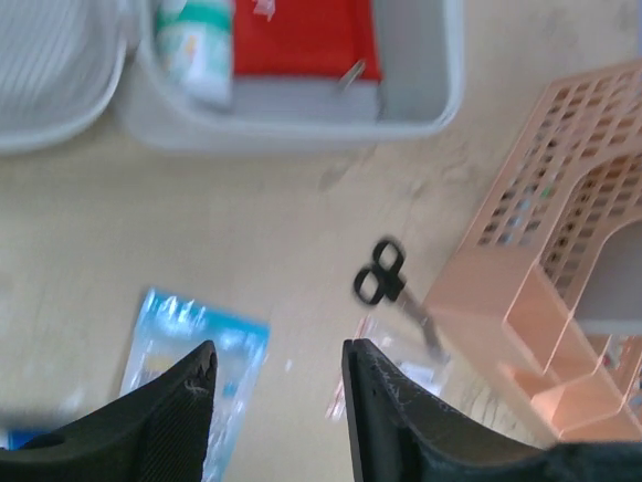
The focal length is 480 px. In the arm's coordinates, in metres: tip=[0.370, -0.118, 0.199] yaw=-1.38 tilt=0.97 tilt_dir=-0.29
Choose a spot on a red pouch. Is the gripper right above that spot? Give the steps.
Red pouch: pixel (302, 38)
Where the gripper would land: (138, 305)
Offset right in the image ≈ 0.099 m
Offset up in the image ≈ 0.182 m
Image right, in the arm's axes = (cos(yaw), sin(yaw)) = (cos(-1.38), sin(-1.38)) = (0.190, -0.982)
Image up, in the arm's axes = (-sin(yaw), cos(yaw)) = (0.982, 0.190)
Move = offset right * image right + offset up * image up = 0.099 * (0.190, -0.982) + 0.182 * (0.982, 0.190) = (0.198, -0.063) m
Target = tip + move = (0.370, -0.118) + (0.198, -0.063) = (0.568, -0.181) m
Distance to move = sqrt(0.198^2 + (-0.063)^2) = 0.208 m
Lined up (within 0.02 m)? 0.208 >= 0.02, so no
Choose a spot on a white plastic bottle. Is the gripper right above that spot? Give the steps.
White plastic bottle: pixel (195, 72)
Where the gripper would land: (138, 305)
Offset right in the image ≈ 0.014 m
Offset up in the image ≈ 0.132 m
Image right, in the arm's axes = (cos(yaw), sin(yaw)) = (cos(-1.38), sin(-1.38)) = (0.190, -0.982)
Image up, in the arm's axes = (-sin(yaw), cos(yaw)) = (0.982, 0.190)
Move = offset right * image right + offset up * image up = 0.014 * (0.190, -0.982) + 0.132 * (0.982, 0.190) = (0.132, 0.011) m
Target = tip + move = (0.370, -0.118) + (0.132, 0.011) = (0.502, -0.107) m
Distance to move = sqrt(0.132^2 + 0.011^2) = 0.132 m
Lined up (within 0.02 m)? 0.132 >= 0.02, so no
